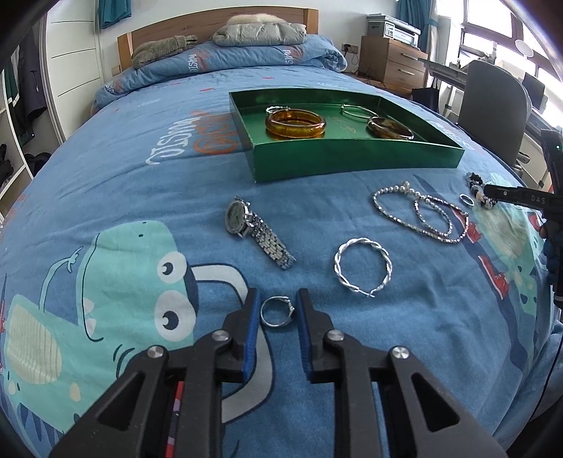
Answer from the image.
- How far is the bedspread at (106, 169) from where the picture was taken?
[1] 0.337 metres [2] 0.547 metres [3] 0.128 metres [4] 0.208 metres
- 4
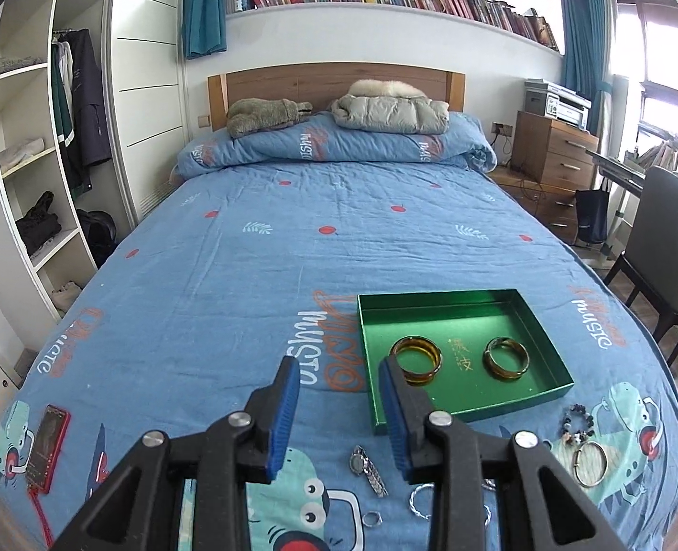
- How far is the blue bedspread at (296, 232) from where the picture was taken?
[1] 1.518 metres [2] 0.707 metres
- 2
